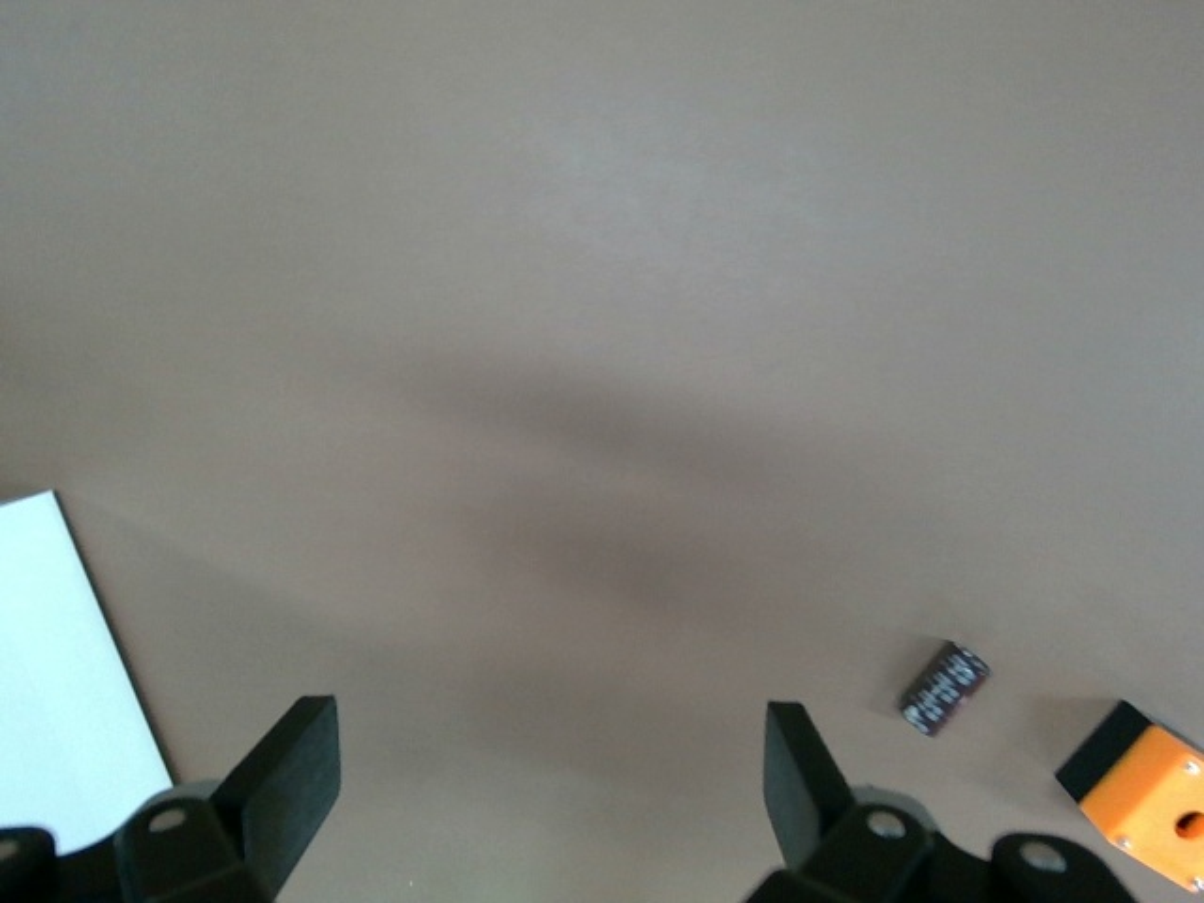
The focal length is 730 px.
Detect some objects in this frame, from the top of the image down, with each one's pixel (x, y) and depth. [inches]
- black cylindrical capacitor: [954, 674]; 19.3 in
- white rectangular board: [79, 753]; 19.1 in
- orange and black block: [1137, 781]; 18.5 in

